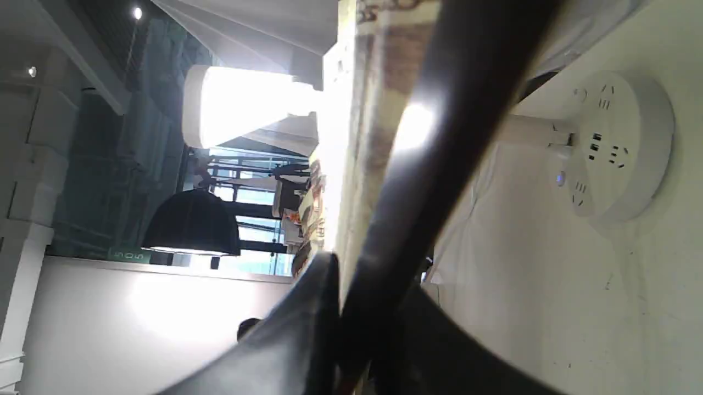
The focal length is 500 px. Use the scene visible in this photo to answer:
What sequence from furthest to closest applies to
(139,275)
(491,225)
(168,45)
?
(168,45), (139,275), (491,225)

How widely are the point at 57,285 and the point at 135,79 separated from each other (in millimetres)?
2326

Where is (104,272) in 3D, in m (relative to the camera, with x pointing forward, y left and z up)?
(3.686, 1.851, -0.749)

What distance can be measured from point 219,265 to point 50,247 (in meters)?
1.32

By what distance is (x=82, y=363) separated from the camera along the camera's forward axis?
3.46 m

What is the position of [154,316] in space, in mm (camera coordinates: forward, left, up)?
(3602, 1449, -1051)

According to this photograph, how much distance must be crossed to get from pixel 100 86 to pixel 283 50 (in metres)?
3.06

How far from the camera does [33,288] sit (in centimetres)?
365.3

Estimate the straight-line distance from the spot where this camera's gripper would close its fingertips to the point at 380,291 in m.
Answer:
0.04

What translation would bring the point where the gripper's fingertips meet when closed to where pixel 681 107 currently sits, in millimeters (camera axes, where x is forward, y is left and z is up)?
(292, -266, 81)

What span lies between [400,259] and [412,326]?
0.039ft

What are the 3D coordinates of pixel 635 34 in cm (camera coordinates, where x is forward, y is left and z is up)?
(48.0, -26.5, 12.9)

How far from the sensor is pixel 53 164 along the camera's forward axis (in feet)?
12.93

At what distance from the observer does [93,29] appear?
4347mm

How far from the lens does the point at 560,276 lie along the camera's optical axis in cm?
55.7

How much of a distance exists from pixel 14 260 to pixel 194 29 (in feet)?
8.21

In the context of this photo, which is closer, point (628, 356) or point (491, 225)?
point (628, 356)

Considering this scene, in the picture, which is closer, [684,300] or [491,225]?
[684,300]

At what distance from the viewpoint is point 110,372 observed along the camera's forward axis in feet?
11.34

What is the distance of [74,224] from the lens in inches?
164.75

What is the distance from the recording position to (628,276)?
452 millimetres

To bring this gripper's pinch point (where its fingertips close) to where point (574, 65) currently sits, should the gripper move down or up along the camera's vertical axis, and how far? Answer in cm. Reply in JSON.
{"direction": "up", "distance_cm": 15.0}

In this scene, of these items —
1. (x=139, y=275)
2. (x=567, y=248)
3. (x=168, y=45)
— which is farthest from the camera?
(x=168, y=45)

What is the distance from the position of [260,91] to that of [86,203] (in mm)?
4633

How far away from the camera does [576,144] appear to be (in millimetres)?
500

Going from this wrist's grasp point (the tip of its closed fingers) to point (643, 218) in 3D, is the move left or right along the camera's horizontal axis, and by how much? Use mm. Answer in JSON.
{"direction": "right", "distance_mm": 251}

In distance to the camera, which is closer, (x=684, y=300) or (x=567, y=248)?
(x=684, y=300)
